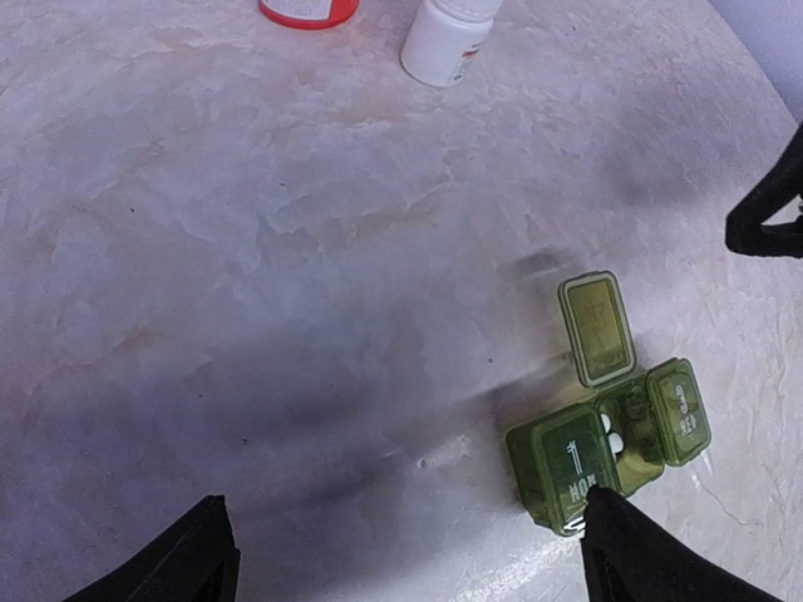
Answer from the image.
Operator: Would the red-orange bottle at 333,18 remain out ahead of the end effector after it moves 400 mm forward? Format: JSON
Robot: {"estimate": false}
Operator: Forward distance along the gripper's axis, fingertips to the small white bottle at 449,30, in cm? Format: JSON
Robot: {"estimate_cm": 13}
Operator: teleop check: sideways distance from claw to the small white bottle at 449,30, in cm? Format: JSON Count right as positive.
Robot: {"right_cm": 2}
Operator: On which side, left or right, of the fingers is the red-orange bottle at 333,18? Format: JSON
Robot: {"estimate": "left"}
